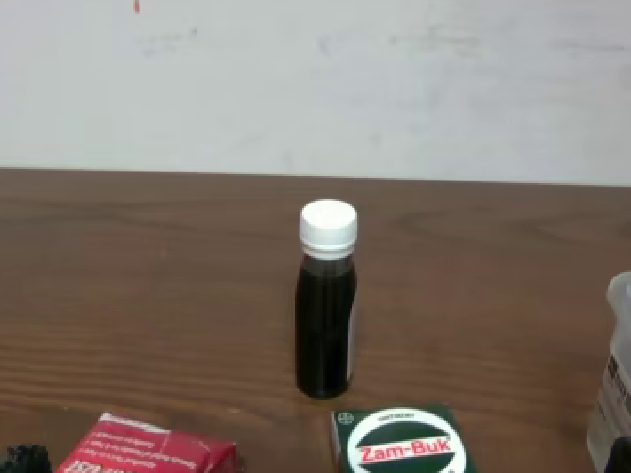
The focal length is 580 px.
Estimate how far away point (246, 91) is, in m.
0.578
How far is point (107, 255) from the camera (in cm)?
48.4
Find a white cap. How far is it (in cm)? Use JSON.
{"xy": [329, 219], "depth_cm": 29.1}
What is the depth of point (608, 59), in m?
0.538
